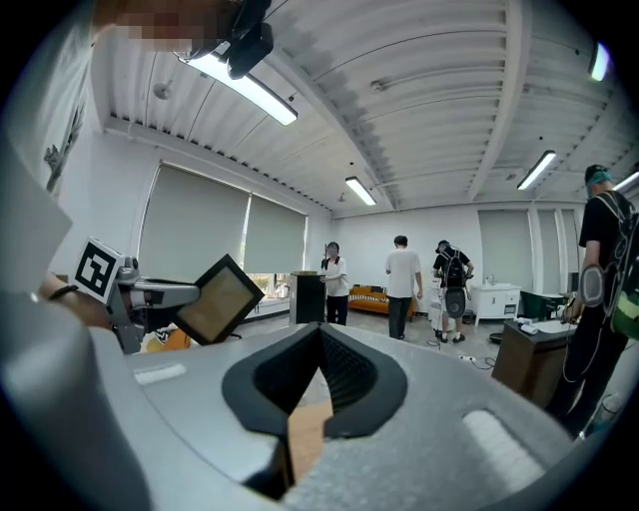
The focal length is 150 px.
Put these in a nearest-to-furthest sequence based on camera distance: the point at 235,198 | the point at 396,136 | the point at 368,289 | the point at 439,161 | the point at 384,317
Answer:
the point at 396,136, the point at 439,161, the point at 235,198, the point at 384,317, the point at 368,289

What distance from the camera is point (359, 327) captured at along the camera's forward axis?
2581 millimetres

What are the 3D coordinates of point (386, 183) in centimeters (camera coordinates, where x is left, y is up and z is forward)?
(-118.0, 120.3, 240.3)

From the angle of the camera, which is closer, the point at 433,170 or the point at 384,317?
the point at 433,170

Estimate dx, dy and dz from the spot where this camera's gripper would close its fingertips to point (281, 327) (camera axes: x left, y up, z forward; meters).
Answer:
(0.683, -1.308, 2.356)

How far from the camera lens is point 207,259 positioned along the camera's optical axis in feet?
7.089

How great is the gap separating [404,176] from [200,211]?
3598mm

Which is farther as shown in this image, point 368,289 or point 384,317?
point 368,289

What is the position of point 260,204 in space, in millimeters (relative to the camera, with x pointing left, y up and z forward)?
(1253, 988, 2960)

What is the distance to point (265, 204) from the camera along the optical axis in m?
3.056

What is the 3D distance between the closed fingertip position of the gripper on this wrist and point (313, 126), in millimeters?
2143

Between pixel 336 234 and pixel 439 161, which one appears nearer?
pixel 439 161

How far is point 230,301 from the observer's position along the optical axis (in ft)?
0.807

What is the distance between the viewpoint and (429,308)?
2.675m

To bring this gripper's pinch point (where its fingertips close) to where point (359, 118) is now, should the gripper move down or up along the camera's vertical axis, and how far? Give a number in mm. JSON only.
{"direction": "up", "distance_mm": 1572}

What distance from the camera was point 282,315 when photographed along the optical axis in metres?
3.051

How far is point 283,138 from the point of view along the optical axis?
5.749 feet

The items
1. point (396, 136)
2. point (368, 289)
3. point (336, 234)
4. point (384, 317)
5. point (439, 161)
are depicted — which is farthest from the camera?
point (336, 234)

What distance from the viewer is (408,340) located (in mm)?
1958

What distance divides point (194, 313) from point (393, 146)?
250.3 centimetres

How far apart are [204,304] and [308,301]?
1816 millimetres

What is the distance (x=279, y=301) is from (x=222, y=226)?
73.81 inches

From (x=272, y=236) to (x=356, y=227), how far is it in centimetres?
244.0

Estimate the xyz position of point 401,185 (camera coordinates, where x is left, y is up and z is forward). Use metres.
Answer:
(-1.647, 1.332, 2.679)

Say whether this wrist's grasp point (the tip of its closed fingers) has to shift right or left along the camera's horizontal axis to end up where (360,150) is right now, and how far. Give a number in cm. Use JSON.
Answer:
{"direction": "right", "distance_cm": 55.2}

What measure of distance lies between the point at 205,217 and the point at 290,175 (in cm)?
170.8

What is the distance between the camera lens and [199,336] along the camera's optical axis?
19.8 centimetres
